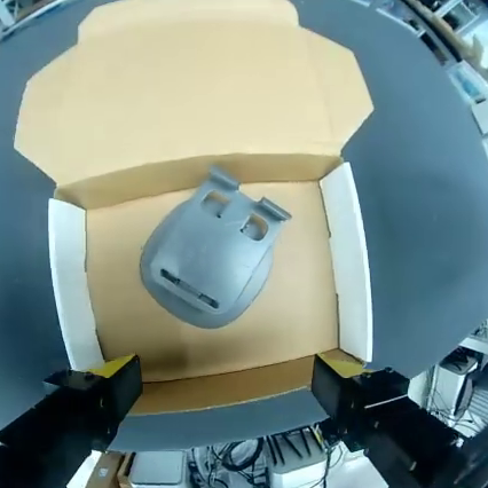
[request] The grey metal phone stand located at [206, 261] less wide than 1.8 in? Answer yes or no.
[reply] No
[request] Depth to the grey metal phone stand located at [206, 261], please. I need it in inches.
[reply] 6.3
